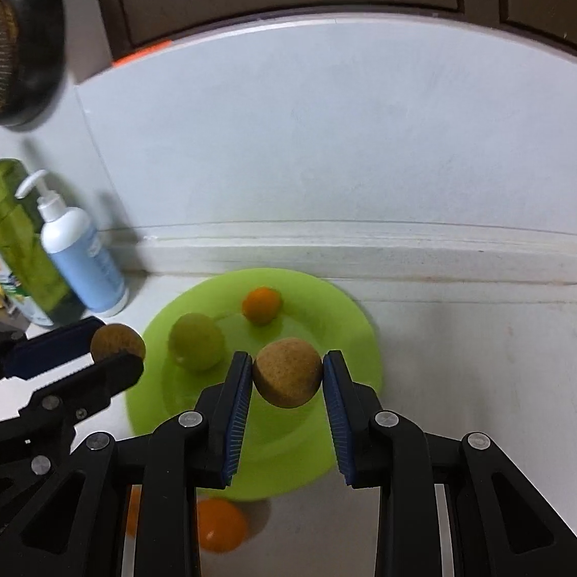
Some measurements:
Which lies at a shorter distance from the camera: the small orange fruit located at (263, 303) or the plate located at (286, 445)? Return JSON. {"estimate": "plate"}
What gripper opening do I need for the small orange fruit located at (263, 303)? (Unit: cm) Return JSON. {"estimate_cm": 3.3}
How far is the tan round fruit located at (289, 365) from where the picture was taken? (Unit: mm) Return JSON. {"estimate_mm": 113}
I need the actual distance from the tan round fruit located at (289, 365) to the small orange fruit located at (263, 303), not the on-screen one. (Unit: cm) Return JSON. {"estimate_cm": 17.1}
